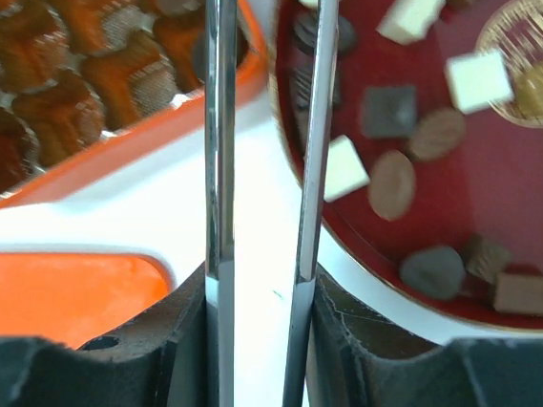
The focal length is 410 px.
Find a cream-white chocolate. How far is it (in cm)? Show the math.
Pixel: (478, 79)
Endpoints: (450, 88), (507, 73)
Apparent size = √((507 - 450)² + (88 - 73)²) = 59 px
True size ≈ 2.9 cm
Depth = focal length × true size / apparent size = 410 × 2.9 / 59 = 20.2 cm
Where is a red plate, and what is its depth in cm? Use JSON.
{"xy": [509, 187], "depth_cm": 23.7}
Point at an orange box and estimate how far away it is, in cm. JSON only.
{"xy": [93, 158], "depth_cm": 21.3}
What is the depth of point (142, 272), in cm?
26.9
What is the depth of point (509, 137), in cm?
23.4
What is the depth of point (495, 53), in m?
0.214
